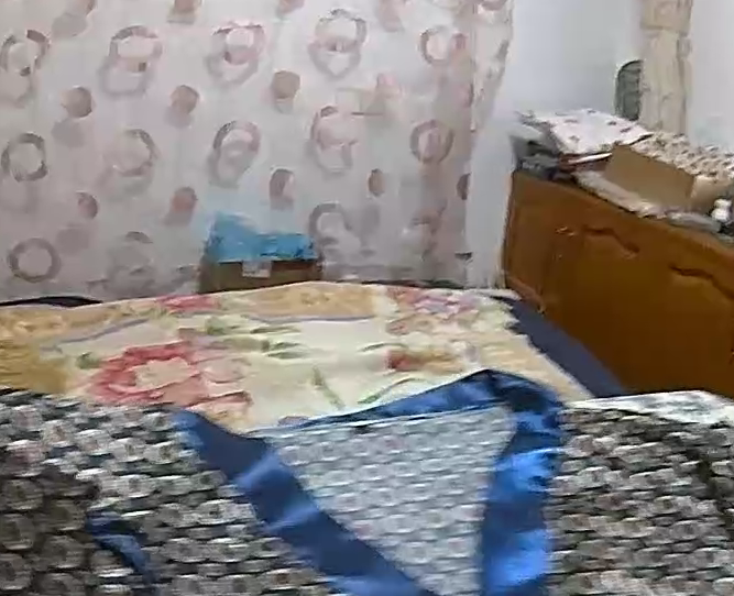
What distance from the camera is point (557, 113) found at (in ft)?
7.40

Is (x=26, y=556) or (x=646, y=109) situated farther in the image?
(x=646, y=109)

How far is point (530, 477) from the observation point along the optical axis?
36.8cm

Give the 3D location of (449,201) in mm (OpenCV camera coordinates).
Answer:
(279, -338, 2310)

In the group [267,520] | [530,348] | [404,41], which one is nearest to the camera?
[267,520]

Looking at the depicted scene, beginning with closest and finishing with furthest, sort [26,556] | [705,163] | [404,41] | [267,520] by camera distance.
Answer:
1. [26,556]
2. [267,520]
3. [705,163]
4. [404,41]

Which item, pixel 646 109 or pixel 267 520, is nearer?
pixel 267 520

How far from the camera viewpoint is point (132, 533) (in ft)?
0.92

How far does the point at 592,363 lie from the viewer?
1.35 metres

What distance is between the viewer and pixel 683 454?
0.41 metres

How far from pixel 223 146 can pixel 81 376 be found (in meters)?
1.12

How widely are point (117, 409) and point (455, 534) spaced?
0.19 meters

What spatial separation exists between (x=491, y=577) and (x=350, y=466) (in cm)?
11.1

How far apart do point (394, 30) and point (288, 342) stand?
1.27m

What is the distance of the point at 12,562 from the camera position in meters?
0.23

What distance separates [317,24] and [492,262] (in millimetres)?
1054

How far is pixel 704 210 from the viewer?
5.724ft

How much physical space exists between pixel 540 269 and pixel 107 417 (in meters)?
2.05

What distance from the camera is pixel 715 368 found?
1519 millimetres

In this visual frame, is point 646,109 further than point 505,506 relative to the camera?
Yes

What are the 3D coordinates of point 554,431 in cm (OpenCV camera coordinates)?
(12.0, 8.2, 41.3)

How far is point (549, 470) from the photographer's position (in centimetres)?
37.6

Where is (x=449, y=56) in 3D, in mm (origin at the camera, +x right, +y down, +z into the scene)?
(265, -817, 2142)
